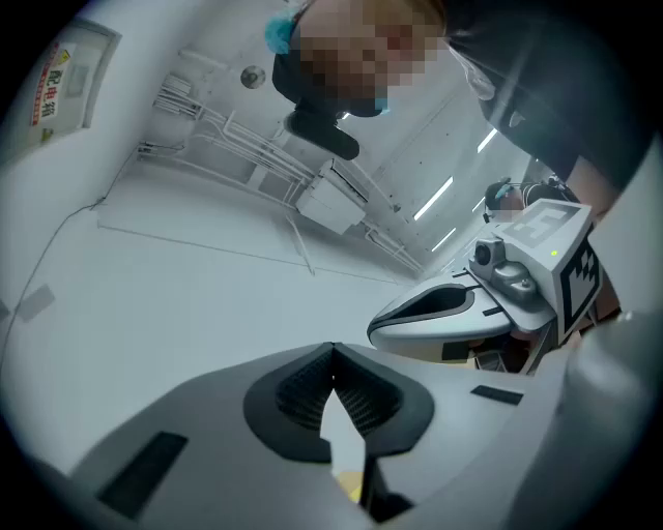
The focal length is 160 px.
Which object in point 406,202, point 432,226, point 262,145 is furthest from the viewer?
point 432,226

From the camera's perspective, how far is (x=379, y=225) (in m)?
3.62

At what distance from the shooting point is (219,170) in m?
1.27

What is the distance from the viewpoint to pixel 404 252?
357.3 centimetres

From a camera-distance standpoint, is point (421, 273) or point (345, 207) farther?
point (421, 273)

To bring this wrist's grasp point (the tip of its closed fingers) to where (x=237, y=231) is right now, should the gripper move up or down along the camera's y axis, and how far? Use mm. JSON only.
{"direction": "up", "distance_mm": 335}

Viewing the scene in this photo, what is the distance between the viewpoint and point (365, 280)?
2236 millimetres

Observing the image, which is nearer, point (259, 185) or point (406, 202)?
point (259, 185)

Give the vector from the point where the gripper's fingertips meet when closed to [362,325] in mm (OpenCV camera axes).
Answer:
(279, 514, 1297)

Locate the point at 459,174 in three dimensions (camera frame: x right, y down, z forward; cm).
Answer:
(347.5, -249.1, 318.8)

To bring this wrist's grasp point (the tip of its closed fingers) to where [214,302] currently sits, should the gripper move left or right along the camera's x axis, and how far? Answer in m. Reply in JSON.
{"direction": "left", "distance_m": 0.611}

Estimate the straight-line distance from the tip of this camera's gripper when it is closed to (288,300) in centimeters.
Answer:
100.9

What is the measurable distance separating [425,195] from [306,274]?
364.0 centimetres

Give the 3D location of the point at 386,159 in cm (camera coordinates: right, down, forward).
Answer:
(93.0, -178.6, 225.9)

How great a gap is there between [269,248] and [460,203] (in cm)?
615.0

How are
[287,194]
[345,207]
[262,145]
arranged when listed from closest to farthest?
[262,145] < [287,194] < [345,207]

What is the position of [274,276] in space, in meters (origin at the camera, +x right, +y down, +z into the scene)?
(-0.424, 0.083, 1.111)

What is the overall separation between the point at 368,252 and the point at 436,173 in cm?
246.6

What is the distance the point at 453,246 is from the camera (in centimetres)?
558.7

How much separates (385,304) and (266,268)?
5.561 ft

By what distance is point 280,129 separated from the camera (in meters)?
1.30

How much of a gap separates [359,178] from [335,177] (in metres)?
0.79

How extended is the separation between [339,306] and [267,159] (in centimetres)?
171.2

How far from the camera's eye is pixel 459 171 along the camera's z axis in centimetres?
309.1

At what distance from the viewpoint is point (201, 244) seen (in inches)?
32.94

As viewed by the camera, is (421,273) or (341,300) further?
(421,273)

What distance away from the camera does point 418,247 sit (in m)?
5.31
